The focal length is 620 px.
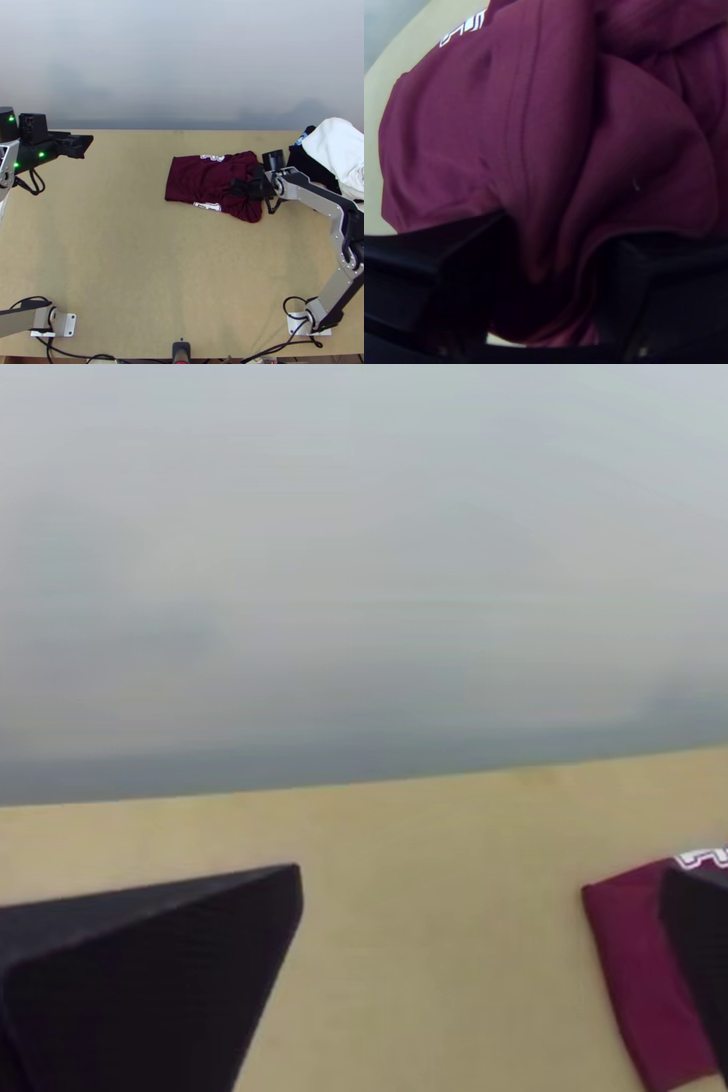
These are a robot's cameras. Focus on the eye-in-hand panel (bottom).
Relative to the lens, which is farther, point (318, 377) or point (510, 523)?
point (510, 523)

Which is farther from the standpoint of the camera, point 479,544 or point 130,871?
point 479,544

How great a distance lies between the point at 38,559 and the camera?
1.459ft

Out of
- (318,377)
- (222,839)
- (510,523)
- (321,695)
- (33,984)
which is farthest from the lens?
(321,695)

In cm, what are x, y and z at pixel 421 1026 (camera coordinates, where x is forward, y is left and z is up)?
(37.1, -3.1, -19.3)

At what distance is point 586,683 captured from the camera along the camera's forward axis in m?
0.677

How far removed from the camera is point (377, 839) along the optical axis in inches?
18.79

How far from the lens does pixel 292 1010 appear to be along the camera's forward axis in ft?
1.213

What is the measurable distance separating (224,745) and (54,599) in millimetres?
229

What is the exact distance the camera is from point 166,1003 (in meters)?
0.069

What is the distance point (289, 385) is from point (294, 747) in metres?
0.364

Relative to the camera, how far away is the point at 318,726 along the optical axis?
2.084 ft

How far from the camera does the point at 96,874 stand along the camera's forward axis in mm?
418

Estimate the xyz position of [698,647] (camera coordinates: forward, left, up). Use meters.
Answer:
(0.674, -0.403, 0.099)

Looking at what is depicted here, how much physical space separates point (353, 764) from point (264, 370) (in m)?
0.424

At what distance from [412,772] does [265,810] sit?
0.267 meters

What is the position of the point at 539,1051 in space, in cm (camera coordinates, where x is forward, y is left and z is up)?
(36.2, -10.9, -21.6)

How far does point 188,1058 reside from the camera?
7.2 centimetres

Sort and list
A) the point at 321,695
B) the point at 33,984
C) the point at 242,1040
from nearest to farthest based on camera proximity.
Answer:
the point at 33,984, the point at 242,1040, the point at 321,695

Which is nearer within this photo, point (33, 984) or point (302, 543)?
point (33, 984)

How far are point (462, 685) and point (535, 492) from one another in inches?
8.59

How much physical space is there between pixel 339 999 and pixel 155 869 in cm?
16.1

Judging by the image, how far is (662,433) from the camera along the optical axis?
468mm
